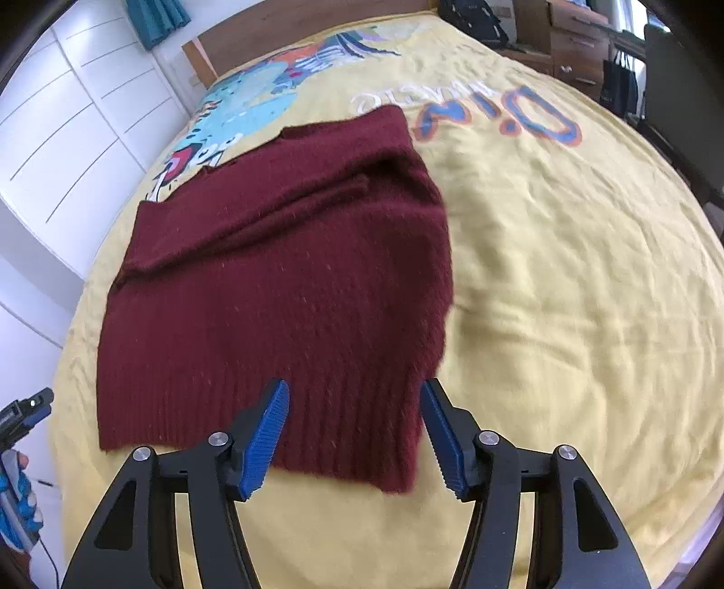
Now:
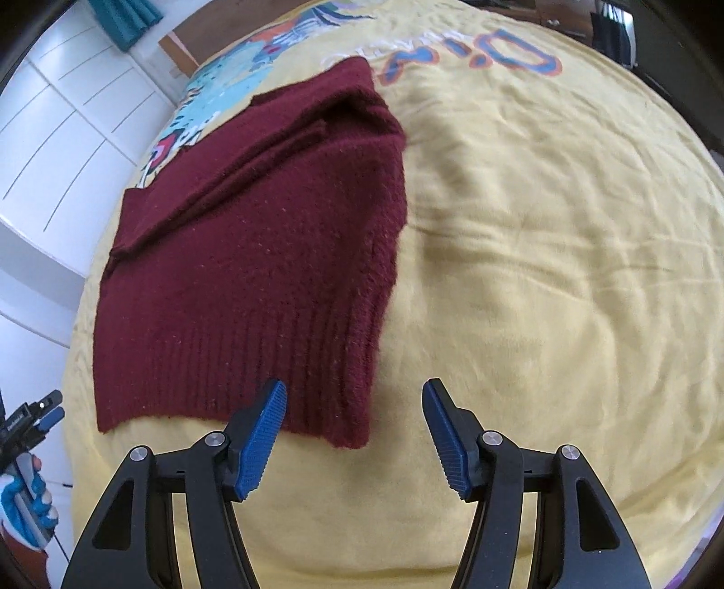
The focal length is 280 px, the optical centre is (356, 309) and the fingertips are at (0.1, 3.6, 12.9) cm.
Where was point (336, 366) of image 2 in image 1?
[392, 429]
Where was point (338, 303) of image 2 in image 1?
[390, 371]
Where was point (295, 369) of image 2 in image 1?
[345, 426]
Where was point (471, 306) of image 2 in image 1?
[498, 378]
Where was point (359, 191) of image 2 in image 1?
[408, 265]
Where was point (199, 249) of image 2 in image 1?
[231, 289]
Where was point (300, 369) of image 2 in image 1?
[350, 426]
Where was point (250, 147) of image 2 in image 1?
[288, 189]
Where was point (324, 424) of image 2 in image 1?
[373, 473]
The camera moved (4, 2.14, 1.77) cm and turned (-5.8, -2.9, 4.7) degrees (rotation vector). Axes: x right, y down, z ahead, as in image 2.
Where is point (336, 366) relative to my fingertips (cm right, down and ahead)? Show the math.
Same point in image 1: (392, 429)
Lens distortion: small
Corrected for the turn = (392, 429) rotated by (5.8, 2.9, -4.7) degrees = (413, 394)
Disparity in x = 413 - 336 = 77 px
Pixels from centre = 413 - 356 = 57 px
Depth = (focal length · move right - pixels from centre · move ahead) / disparity = (280 · 4 - 57 · 1.77) / 77 = (1120 - 100.89) / 77 = 1019.11 / 77 = 13.2 cm
Right of the camera = (x - centre x) · depth / focal length = (336 - 356) · 13.2 / 280 = -0.9 cm
Down from the camera = (y - centre y) · depth / focal length = (366 - 309) · 13.2 / 280 = 2.7 cm
From the fingertips = (right, down, depth) - fingertips = (-0.9, 2.7, 13.2) - (0.1, 3.6, 12.9) = (-1.0, -0.9, 0.3) cm
Would the fingertips close on that exact spot? maybe
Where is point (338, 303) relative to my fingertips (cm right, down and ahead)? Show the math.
Same point in image 1: (390, 371)
Lens distortion: small
Corrected for the turn = (390, 371) rotated by (5.8, 2.9, -4.7) degrees = (408, 339)
Disparity in x = 408 - 338 = 70 px
Pixels from centre = 408 - 356 = 52 px
Depth = (focal length · move right - pixels from centre · move ahead) / disparity = (280 · 4 - 52 · 1.77) / 70 = (1120 - 92.04) / 70 = 1027.96 / 70 = 14.7 cm
Right of the camera = (x - centre x) · depth / focal length = (338 - 356) · 14.7 / 280 = -0.9 cm
Down from the camera = (y - centre y) · depth / focal length = (303 - 309) · 14.7 / 280 = -0.3 cm
From the fingertips = (right, down, depth) - fingertips = (-0.9, -0.3, 14.7) - (0.1, 3.6, 12.9) = (-1.0, -3.9, 1.8) cm
Would the fingertips close on that exact spot? no
